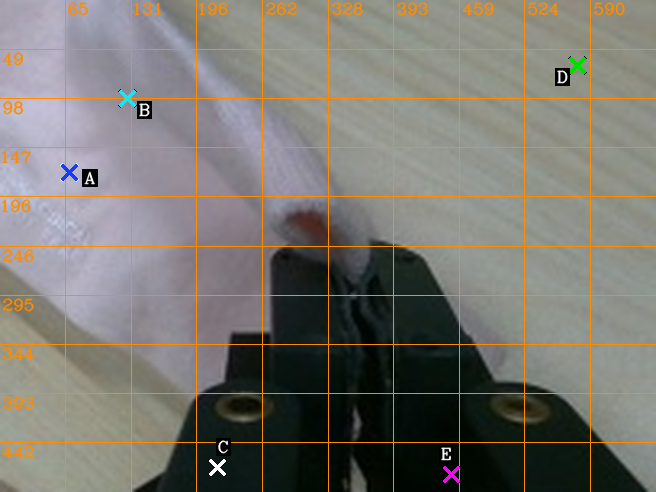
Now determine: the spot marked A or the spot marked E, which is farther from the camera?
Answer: The spot marked A
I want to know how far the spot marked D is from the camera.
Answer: Roughly 18.3 centimeters
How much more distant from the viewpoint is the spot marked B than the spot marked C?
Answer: Roughly 9.2 centimeters
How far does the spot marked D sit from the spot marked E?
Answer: Roughly 13.8 centimeters
